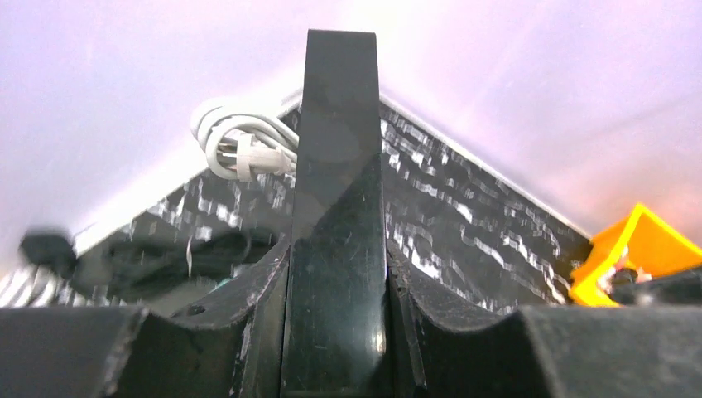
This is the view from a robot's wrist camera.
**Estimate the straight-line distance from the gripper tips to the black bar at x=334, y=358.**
60 mm

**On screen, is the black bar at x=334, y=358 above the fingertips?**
no

